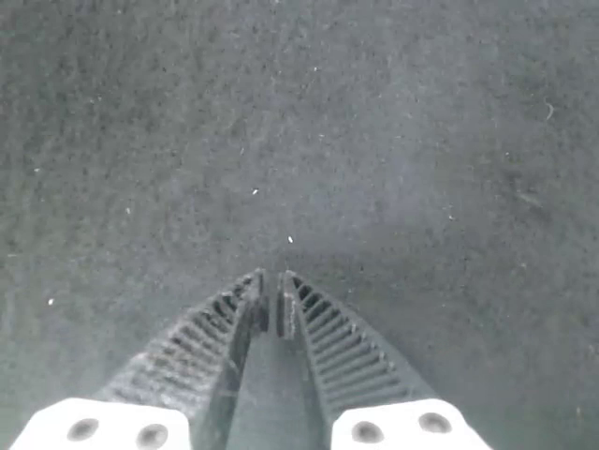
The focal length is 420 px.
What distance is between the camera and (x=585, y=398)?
144mm

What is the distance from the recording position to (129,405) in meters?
0.08

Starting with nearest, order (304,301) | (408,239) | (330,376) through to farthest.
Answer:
(330,376) < (304,301) < (408,239)

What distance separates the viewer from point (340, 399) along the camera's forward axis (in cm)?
8.5

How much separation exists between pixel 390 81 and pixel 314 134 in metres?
0.03

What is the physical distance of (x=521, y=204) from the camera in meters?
0.15

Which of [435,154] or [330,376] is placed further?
[435,154]

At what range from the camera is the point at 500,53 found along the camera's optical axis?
0.502ft

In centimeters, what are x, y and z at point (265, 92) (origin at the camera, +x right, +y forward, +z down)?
(-1.1, 15.5, -4.7)

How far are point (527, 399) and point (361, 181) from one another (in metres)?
0.09

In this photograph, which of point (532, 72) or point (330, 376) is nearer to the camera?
point (330, 376)

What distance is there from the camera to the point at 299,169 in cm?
15.3

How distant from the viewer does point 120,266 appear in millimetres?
140

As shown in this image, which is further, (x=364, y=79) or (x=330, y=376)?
(x=364, y=79)

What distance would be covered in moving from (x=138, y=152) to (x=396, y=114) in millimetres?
94

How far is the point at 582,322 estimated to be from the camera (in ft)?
0.48

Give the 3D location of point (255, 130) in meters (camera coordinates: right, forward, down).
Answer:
(-0.014, 0.155, -0.032)

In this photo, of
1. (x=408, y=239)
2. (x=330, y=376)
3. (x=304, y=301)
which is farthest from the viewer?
(x=408, y=239)

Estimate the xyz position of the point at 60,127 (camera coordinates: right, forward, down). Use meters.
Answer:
(-0.083, 0.152, -0.033)

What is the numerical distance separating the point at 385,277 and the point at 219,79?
0.09 m

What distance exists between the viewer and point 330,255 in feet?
0.49

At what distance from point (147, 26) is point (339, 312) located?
121mm

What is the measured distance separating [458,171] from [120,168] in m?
0.12
